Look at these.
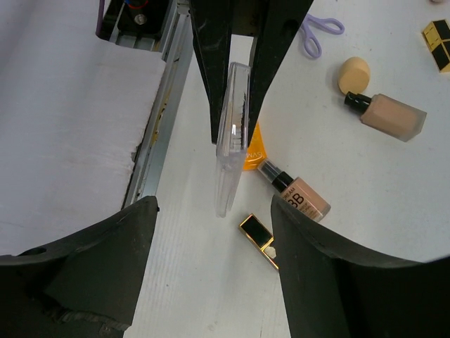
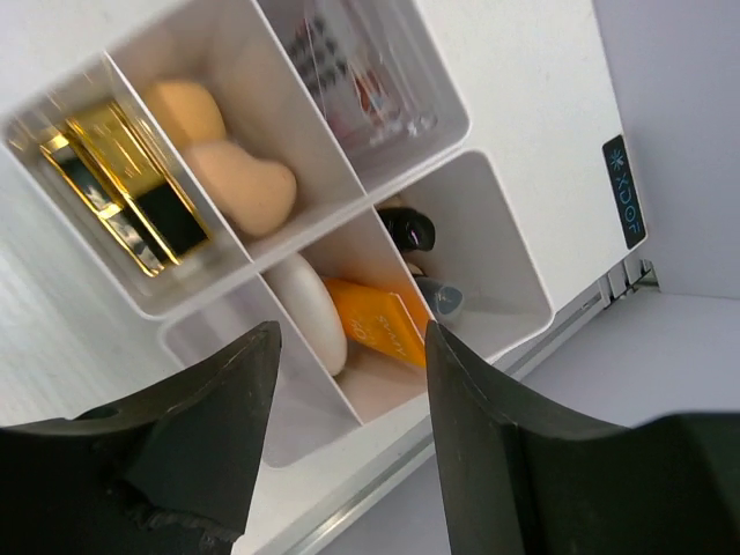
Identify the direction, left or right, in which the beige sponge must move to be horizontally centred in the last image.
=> right
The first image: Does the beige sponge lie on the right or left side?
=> right
